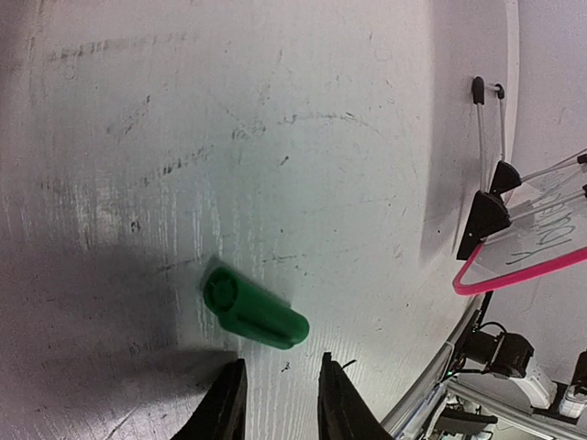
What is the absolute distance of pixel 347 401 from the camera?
0.07 m

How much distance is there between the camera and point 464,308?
1.630 feet

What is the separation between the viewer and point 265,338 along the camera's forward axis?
93 millimetres

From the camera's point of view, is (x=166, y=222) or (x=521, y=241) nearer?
(x=166, y=222)

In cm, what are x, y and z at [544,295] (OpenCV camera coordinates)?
(61.5, 19.3, 54.8)

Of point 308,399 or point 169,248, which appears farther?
point 308,399

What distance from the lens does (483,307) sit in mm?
635

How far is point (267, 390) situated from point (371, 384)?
13.3 cm

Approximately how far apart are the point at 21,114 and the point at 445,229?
0.866ft

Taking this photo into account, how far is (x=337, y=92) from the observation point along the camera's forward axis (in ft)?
0.33

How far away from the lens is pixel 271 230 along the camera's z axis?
9.4cm

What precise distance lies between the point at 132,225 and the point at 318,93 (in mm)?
67

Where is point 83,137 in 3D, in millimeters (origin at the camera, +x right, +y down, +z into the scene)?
(-40, -15, 51)

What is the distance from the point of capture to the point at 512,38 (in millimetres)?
402

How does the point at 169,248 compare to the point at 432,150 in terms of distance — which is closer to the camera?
the point at 169,248

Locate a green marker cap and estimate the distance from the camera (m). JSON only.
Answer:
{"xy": [255, 309], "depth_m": 0.085}

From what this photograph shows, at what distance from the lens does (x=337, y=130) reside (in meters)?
0.10

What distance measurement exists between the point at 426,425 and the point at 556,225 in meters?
0.78
